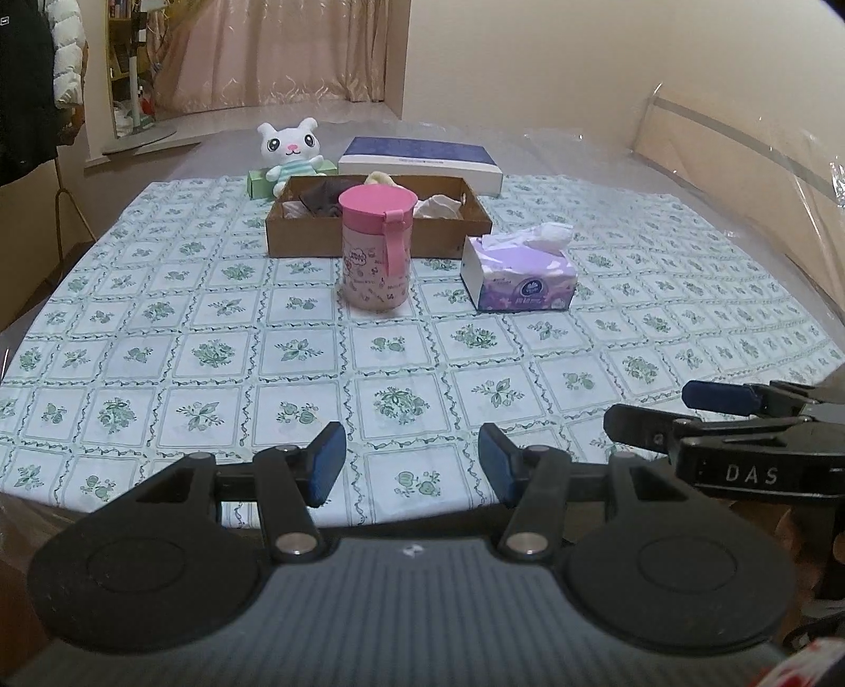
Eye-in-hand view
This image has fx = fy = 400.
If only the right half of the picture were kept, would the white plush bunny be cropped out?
yes
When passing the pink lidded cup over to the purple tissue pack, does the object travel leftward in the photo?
no
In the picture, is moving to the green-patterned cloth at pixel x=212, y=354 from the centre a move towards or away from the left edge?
towards
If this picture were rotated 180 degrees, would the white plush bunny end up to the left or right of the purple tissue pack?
right
